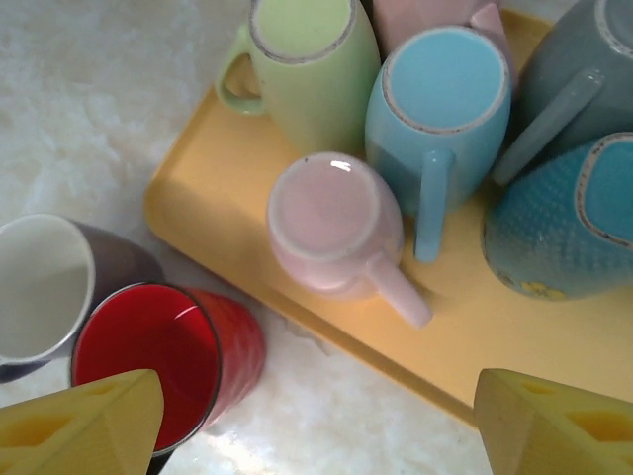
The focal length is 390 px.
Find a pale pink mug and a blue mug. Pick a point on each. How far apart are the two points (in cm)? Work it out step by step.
Pale pink mug: pixel (332, 213), depth ≈ 17.9 cm
Blue mug: pixel (438, 113), depth ≈ 17.8 cm
Offset across the image ≈ 6.7 cm
Depth offset = 17.9 - 17.8 = 0.1 cm
Distance = √(offset across the image² + depth offset²) = √(6.7² + 0.1²) = 6.7 cm
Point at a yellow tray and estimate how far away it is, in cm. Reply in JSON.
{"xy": [208, 193], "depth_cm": 30.5}
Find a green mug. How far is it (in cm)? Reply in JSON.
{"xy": [313, 53], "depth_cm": 19.6}
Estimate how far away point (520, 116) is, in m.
0.232
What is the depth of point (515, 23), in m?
0.280
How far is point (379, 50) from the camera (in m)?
0.247
